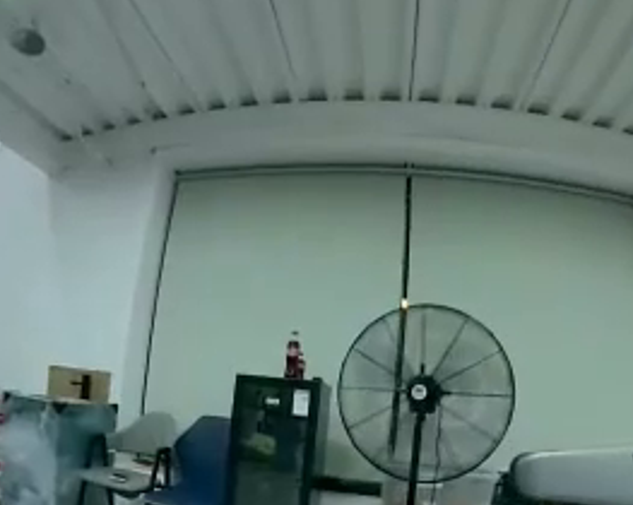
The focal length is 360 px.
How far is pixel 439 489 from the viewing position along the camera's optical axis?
5.019ft

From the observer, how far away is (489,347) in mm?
1399

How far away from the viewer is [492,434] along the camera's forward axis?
126.5 centimetres

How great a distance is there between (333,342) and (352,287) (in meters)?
0.382

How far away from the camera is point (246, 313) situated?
2389 mm

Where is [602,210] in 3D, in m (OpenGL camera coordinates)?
(2.059, 0.437, -2.358)

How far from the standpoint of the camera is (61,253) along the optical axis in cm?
263.8

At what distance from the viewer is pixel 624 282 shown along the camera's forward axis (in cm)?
211.8

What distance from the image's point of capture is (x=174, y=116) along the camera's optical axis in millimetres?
2808

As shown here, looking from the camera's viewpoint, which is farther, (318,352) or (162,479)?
(318,352)

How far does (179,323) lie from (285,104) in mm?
1706

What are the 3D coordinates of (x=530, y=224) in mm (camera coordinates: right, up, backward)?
(1455, 258, -2376)

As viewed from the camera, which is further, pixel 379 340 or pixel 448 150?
pixel 448 150

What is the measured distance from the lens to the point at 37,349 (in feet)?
7.670

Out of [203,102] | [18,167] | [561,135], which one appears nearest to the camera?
[561,135]

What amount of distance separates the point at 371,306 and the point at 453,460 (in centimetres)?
112.9

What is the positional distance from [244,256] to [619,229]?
8.864 ft

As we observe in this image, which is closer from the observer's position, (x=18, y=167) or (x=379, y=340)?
(x=379, y=340)

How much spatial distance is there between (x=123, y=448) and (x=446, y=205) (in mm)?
2621

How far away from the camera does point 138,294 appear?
240.5 centimetres

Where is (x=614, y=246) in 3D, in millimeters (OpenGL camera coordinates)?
(2091, 180, -2233)

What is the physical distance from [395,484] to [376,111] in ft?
7.682

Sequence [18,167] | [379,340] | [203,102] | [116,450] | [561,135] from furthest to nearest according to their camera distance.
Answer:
[18,167] > [203,102] > [561,135] > [116,450] > [379,340]
